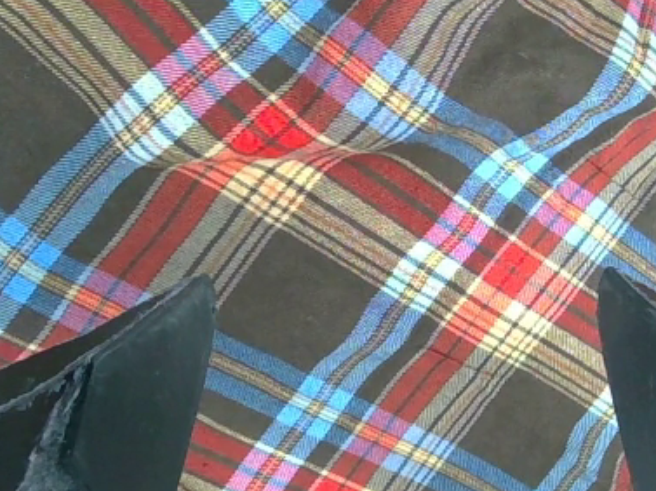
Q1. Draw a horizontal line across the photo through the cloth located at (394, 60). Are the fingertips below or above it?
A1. below

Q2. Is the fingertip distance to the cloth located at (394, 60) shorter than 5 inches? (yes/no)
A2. yes

